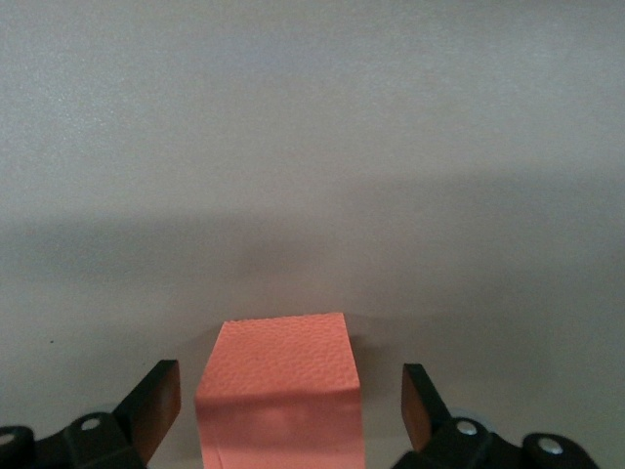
Operator: Please tell me the depth of pixel (456, 411) as seen from the camera.
Robot: Approximately 19.9 centimetres
Operator: Please tell me the depth of the orange block near (278, 391) as seen from the camera.
Robot: Approximately 12.9 centimetres
Operator: Please tell me the depth of pixel (157, 417) as seen from the camera.
Robot: Approximately 13.0 centimetres
Operator: Please tell me the depth of pixel (25, 182) as seen from the camera.
Robot: Approximately 16.5 centimetres
